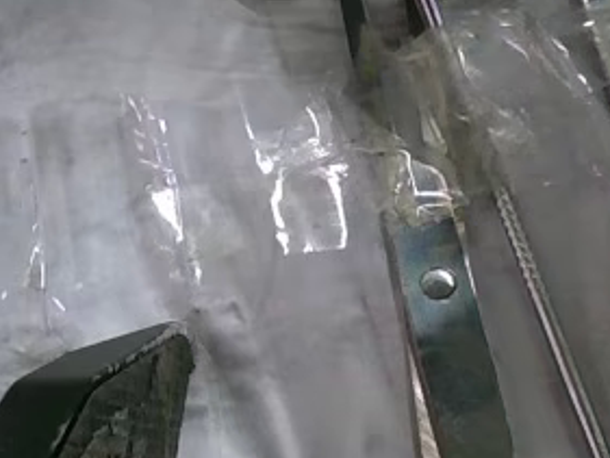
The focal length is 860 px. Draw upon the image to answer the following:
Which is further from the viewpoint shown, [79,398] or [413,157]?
[413,157]

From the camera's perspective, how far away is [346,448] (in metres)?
0.096

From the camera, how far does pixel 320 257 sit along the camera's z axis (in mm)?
111

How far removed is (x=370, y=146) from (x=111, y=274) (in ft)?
0.127

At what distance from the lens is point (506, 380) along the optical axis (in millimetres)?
97

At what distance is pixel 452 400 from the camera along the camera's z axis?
96mm

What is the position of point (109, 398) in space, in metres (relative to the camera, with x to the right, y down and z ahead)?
(-0.017, 0.015, 0.076)

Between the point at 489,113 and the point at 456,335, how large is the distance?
0.117 feet

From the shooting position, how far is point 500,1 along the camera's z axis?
5.29 inches

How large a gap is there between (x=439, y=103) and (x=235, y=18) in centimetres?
3.9

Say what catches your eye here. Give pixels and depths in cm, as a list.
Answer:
- thin probe (550, 328): 9.9 cm

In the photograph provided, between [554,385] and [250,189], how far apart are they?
49 millimetres

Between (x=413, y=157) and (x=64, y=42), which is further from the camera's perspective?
(x=64, y=42)

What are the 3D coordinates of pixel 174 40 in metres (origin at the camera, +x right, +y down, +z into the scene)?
(-0.020, -0.030, 0.141)

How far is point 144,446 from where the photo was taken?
0.085 metres

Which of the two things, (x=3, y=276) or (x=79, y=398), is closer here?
(x=79, y=398)

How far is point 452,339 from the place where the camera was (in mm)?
101

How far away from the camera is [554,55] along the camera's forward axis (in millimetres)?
125
